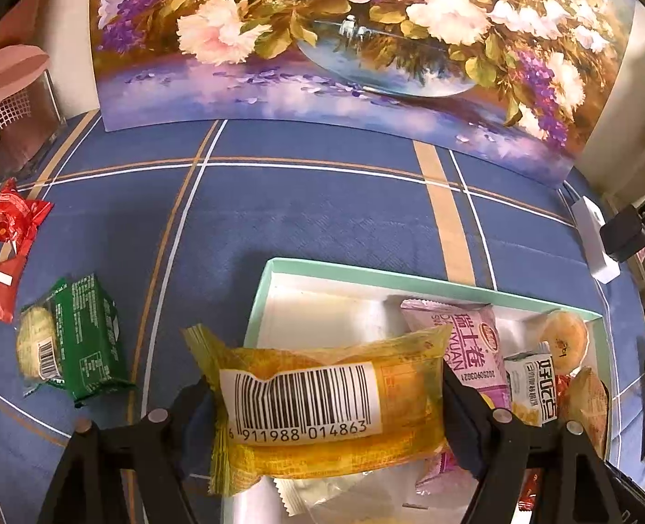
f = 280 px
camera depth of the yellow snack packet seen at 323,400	77mm
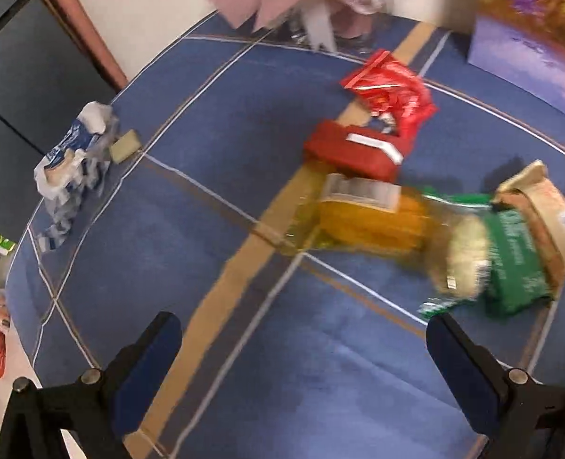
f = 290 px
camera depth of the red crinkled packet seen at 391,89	208mm
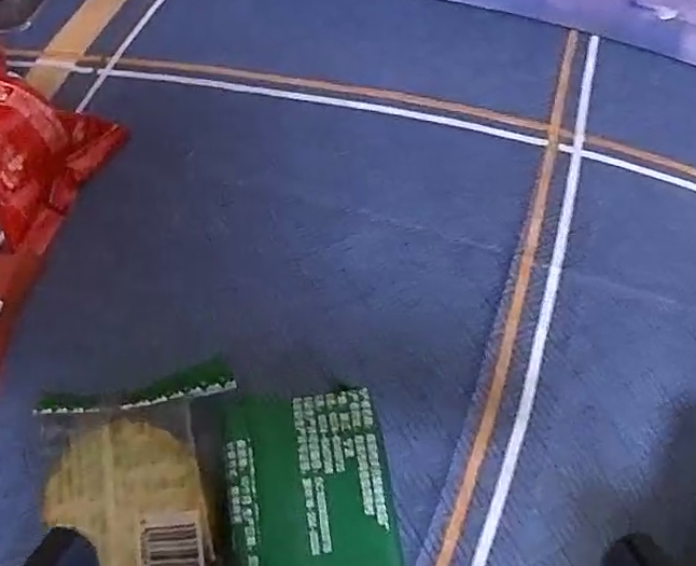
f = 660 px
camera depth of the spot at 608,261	213mm
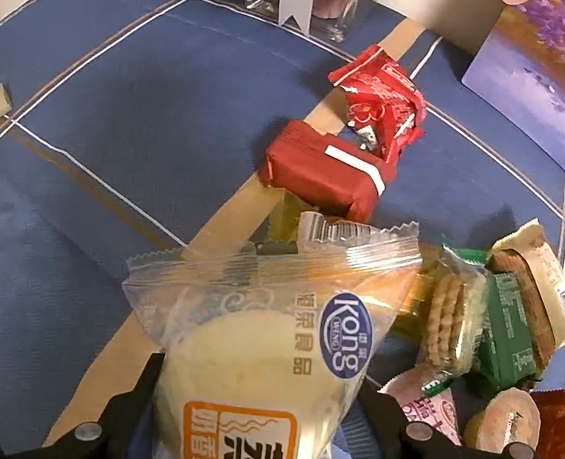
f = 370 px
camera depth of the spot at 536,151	307mm
